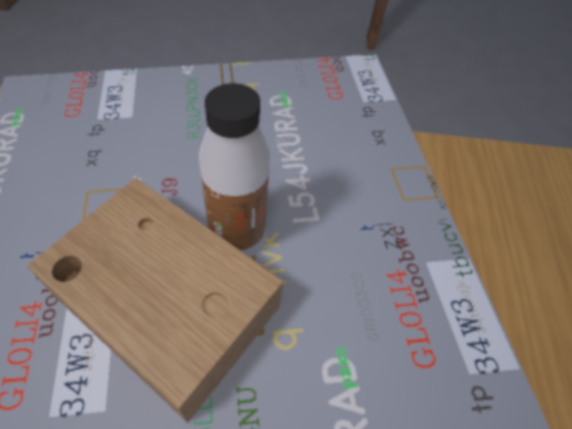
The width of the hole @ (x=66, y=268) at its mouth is 1.9 cm.
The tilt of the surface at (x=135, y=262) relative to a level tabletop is 0°.
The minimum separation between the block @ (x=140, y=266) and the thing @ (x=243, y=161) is 0.5 cm.
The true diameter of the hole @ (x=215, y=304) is 1.6 cm.
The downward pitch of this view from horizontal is 55°.
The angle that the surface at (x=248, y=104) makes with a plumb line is 89°.
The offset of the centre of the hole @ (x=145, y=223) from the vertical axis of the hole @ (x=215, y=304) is 7.7 cm.
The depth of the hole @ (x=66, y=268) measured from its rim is 2.2 cm.
